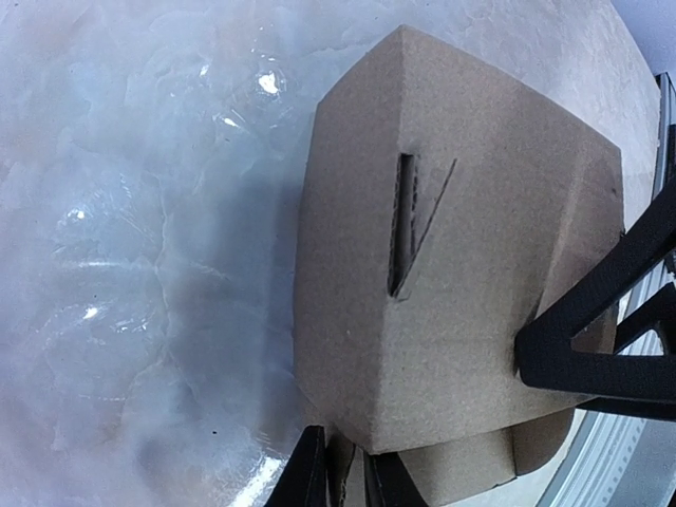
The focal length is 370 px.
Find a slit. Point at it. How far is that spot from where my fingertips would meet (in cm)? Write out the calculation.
Where the fingertips would meet: pixel (343, 438), depth ≈ 9.4 cm
Slit: pixel (402, 242), depth ≈ 7.6 cm
Ahead = object depth − fingertip depth = 7.6 − 9.4 = -1.8 cm
Right of the fingertips ≈ 1.2 cm
Down from the fingertips ≈ -5.3 cm
Distance = √(ahead² + right² + down²) = √((-1.8)² + 1.2² + (-5.3)²) = 5.7 cm
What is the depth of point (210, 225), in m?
0.119
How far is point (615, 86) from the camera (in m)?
0.250
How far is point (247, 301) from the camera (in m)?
0.124
